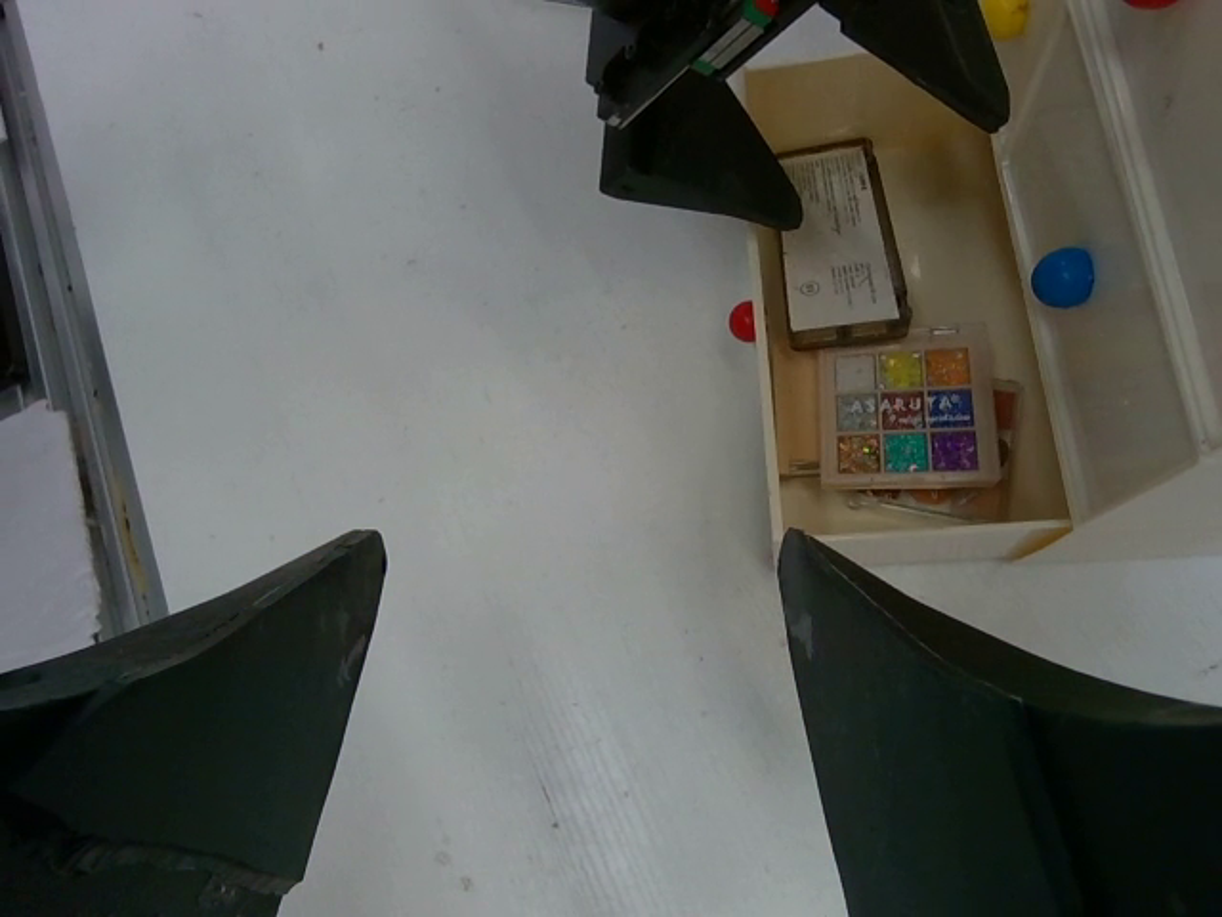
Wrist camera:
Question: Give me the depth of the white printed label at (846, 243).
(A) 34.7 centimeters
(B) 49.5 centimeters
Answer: A

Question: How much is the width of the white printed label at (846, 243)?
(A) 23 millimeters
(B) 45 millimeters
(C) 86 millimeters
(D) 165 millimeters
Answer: B

